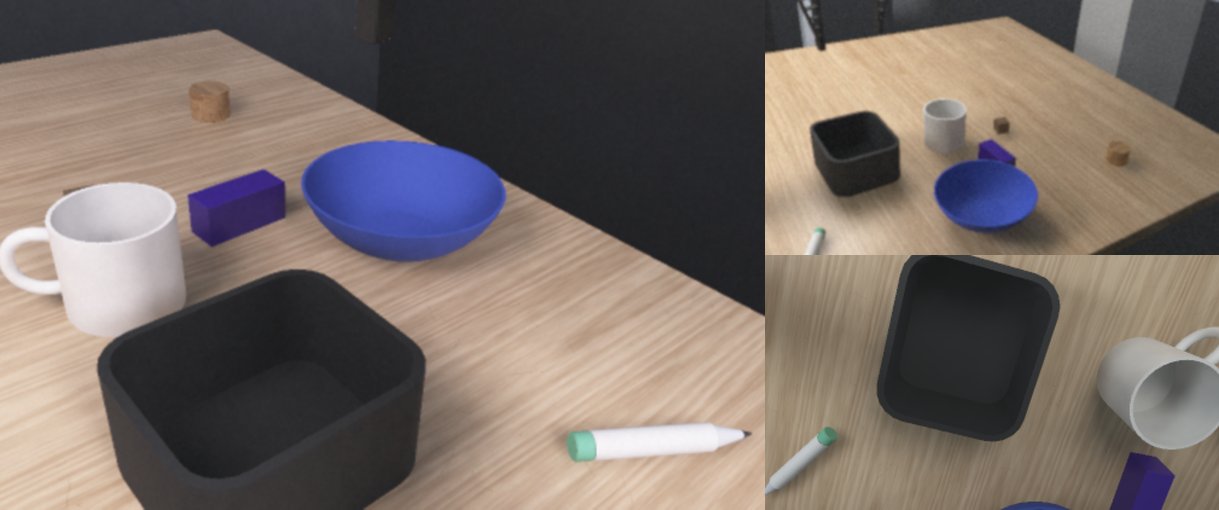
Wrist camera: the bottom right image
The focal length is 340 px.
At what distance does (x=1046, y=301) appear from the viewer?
294 mm

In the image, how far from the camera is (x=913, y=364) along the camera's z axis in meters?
0.360

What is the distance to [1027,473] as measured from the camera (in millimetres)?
417

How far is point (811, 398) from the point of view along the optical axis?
36.7 cm

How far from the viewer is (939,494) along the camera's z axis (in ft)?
1.373

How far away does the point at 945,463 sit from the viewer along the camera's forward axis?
40.6cm

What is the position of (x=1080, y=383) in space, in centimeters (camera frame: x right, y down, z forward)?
(9.6, 0.0, 38.4)

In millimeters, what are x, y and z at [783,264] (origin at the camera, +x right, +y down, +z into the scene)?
(-207, -117, 319)

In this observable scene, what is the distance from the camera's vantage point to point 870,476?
40.5 cm

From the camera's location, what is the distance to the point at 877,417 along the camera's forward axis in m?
0.380

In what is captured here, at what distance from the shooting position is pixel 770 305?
331 mm
